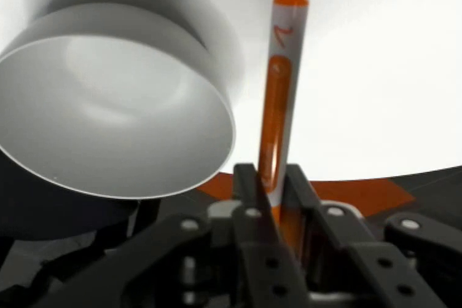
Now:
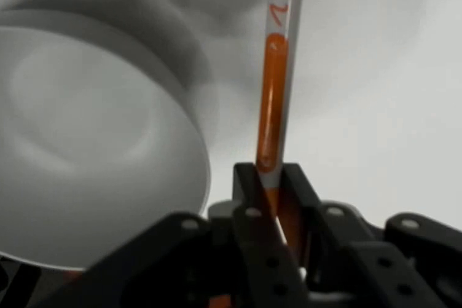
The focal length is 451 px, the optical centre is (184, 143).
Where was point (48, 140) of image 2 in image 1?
[109, 100]
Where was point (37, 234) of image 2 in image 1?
[120, 175]
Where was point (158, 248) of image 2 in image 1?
on the gripper
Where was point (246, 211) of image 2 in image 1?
on the gripper
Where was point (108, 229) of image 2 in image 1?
[173, 161]
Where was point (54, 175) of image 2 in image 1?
[122, 126]
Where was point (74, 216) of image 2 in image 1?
[145, 155]
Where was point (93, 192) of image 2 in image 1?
[155, 133]
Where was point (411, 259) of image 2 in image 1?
on the gripper
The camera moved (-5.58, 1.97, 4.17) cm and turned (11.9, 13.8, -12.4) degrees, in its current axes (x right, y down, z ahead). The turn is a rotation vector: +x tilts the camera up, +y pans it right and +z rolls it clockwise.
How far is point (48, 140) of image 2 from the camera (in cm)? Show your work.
Same point in image 1: (109, 100)
Lens distortion: small
Corrected for the turn = (109, 100) rotated by (-11.9, -13.8, 12.4) degrees = (-7, 165)
Parallax in x = -7 - 48 = -55 px
Pixels from centre = -7 - 184 = -191 px
Depth = (focal length * move right - pixels from centre * move ahead) / parallax = (451 * (-5.58) - (-191) * 4.17) / (-55) = (-2516.58 - (-796.47)) / (-55) = -1720.11 / (-55) = 31.3 cm
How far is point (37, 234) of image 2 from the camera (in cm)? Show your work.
Same point in image 1: (120, 175)
Lens distortion: small
Corrected for the turn = (120, 175) rotated by (-11.9, -13.8, 12.4) degrees = (-18, 248)
Parallax in x = -18 - 37 = -55 px
Pixels from centre = -18 - 184 = -202 px
Depth = (focal length * move right - pixels from centre * move ahead) / parallax = (451 * (-5.58) - (-202) * 4.17) / (-55) = (-2516.58 - (-842.34)) / (-55) = -1674.24 / (-55) = 30.4 cm
